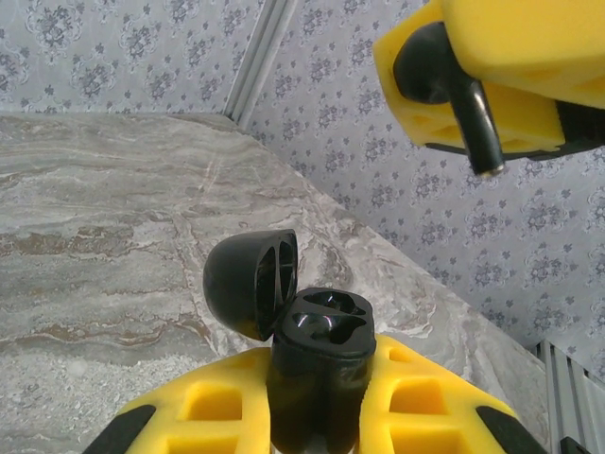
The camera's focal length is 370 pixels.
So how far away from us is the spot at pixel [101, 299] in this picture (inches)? 11.9 inches.
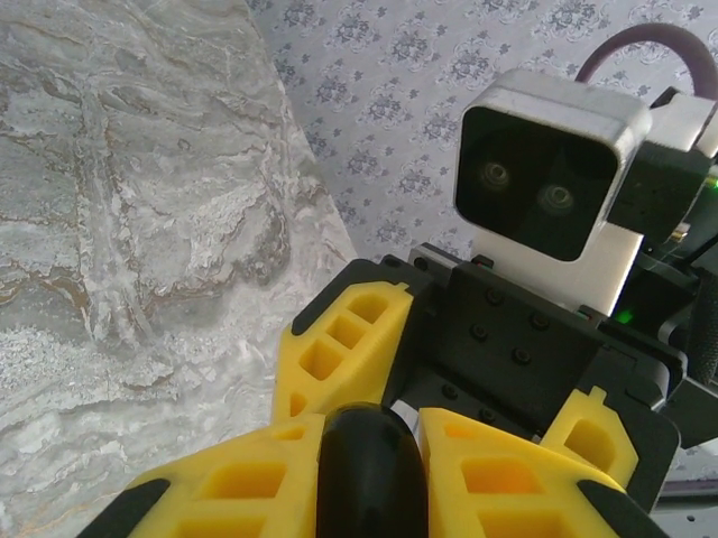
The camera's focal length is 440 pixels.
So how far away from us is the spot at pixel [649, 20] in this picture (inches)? 19.0 inches.
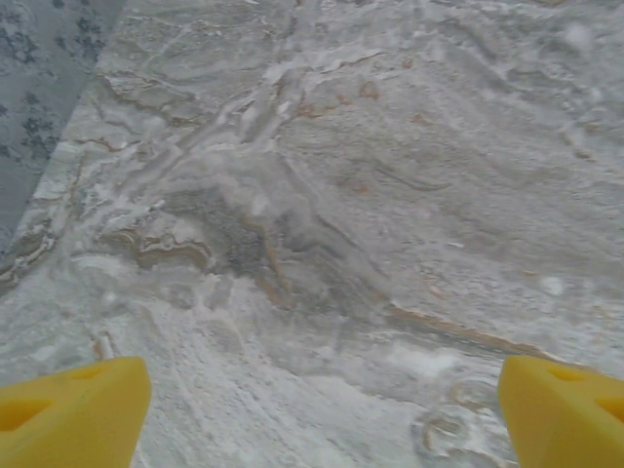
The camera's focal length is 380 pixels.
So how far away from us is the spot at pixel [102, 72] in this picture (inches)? 12.5 inches.
